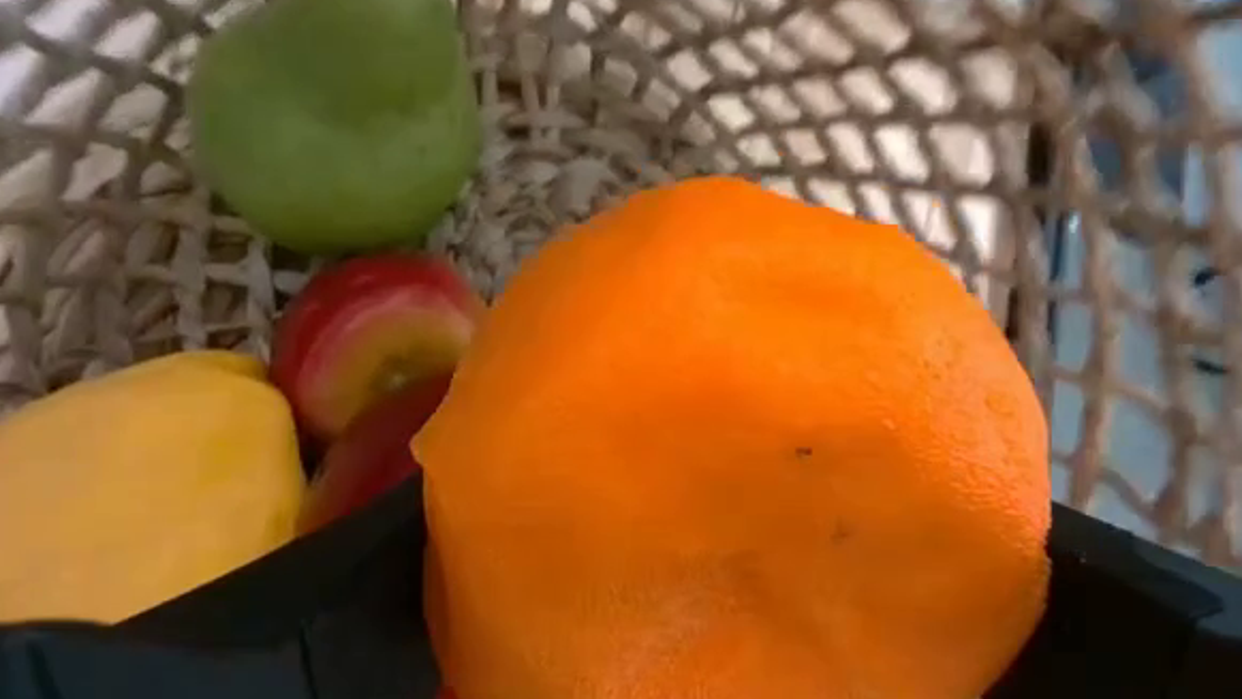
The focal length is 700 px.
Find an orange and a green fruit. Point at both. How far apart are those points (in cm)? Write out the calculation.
Orange: at (738, 460), depth ≈ 6.9 cm
Green fruit: at (338, 105), depth ≈ 17.3 cm
Gap across the image ≈ 11.2 cm
Depth gap = 17.3 - 6.9 = 10.4 cm
Distance = sqrt(gap across the image^2 + depth gap^2) = sqrt(11.2^2 + 10.4^2) = 15.3 cm
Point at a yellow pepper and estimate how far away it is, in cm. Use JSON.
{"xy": [131, 482], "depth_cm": 13.5}
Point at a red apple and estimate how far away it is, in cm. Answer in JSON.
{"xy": [375, 332], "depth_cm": 17.6}
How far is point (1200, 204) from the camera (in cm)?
15.8
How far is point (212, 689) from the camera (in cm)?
4.7
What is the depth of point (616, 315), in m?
0.070
